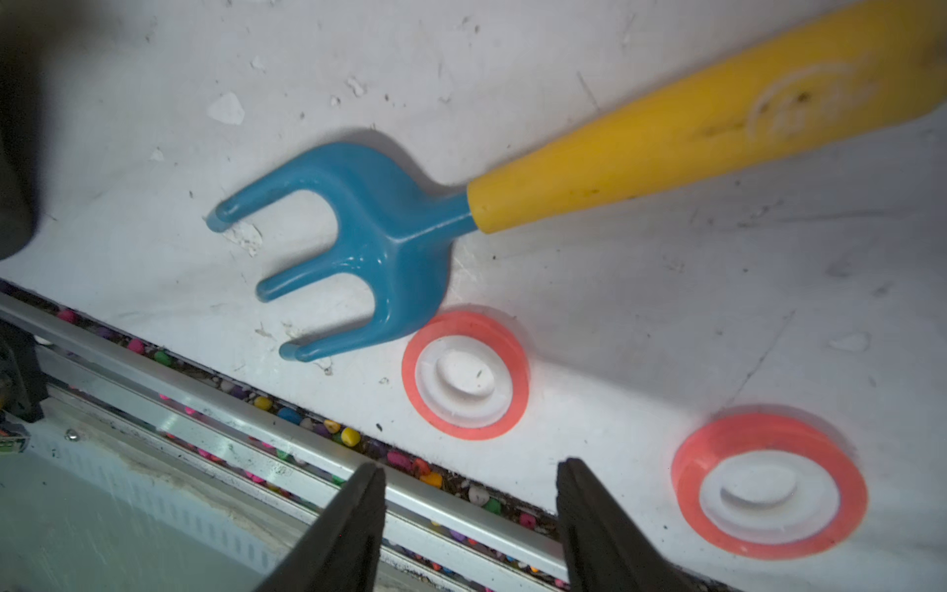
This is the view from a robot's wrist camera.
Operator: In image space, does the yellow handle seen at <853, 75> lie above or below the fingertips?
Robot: In the image, the yellow handle seen at <853, 75> is above the fingertips.
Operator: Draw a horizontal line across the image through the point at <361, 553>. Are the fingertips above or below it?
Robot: The fingertips appear above the point at <361, 553> in the image.
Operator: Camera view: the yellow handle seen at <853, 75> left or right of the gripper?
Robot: My answer: right.
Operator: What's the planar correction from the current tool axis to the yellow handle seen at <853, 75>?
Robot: You'd move 7.4 cm to the right and 9.4 cm up.
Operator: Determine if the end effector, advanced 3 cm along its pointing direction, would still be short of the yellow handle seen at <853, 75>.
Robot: nope
